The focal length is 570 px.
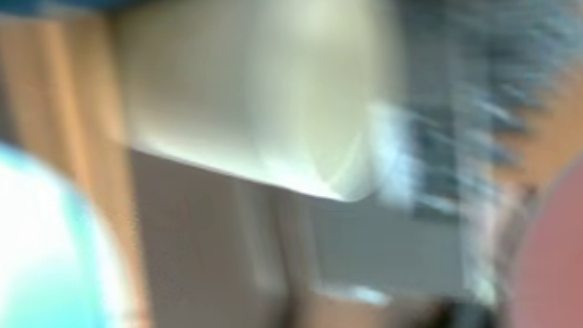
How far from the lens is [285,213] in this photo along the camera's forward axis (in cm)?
31.0

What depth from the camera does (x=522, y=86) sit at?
1.488 ft

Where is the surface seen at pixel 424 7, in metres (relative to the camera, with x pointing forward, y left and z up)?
(0.254, -0.059, 0.070)

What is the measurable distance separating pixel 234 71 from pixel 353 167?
5.8 cm

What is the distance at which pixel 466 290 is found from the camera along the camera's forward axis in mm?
301

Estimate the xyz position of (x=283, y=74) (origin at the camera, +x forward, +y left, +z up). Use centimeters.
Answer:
(15.5, 0.2, 2.4)

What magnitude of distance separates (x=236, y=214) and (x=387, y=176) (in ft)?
0.27

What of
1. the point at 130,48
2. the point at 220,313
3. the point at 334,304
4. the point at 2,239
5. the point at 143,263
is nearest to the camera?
the point at 2,239

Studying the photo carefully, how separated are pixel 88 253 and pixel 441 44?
17.6cm

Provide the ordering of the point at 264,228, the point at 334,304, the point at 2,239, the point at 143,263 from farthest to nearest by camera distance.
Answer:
the point at 334,304 > the point at 264,228 > the point at 143,263 > the point at 2,239

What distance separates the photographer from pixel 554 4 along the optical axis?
0.54 metres

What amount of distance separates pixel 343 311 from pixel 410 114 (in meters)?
0.16

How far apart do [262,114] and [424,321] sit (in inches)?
15.89

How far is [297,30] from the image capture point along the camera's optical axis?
16.0 cm

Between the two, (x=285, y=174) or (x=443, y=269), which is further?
(x=443, y=269)

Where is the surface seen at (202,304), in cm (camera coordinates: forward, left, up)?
(26.1, 4.0, -6.4)

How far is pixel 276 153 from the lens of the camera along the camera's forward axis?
16.4 centimetres

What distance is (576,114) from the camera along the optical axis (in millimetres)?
837

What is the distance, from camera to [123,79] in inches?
8.14

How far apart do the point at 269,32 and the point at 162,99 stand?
53mm

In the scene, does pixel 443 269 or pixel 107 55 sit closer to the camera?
pixel 107 55

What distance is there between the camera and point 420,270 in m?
0.31

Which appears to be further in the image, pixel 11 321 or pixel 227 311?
pixel 227 311
